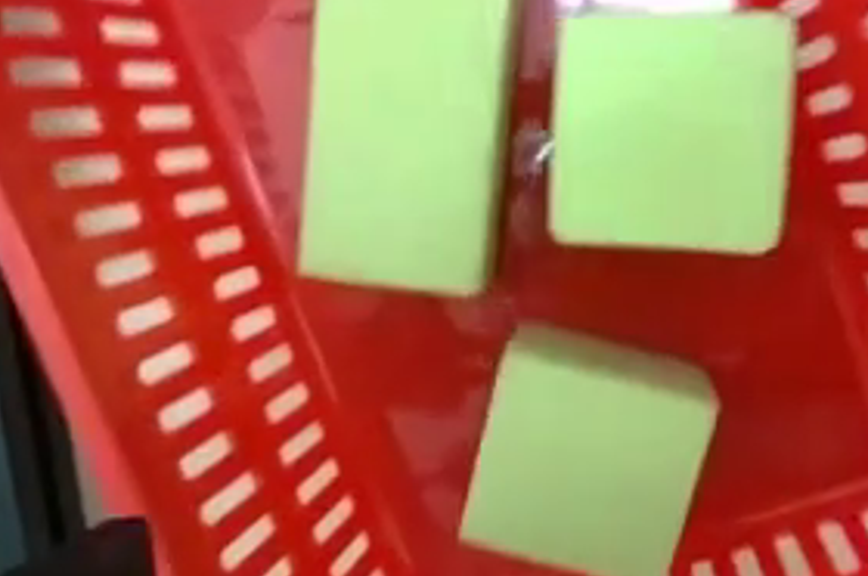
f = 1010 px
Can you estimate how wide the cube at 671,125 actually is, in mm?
29 mm.
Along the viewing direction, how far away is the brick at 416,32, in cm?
13.7 cm.
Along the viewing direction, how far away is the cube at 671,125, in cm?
12.7 cm.
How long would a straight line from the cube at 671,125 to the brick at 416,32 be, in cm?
3.7 cm.
